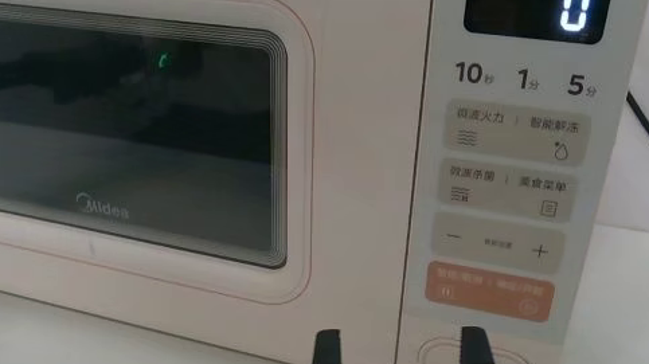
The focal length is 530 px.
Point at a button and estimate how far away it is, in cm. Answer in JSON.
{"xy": [500, 129], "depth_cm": 22.4}
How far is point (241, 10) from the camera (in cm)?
23.6
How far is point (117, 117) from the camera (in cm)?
28.1
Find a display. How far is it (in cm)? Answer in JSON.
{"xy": [512, 4], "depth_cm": 20.6}
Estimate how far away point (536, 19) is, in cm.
20.5
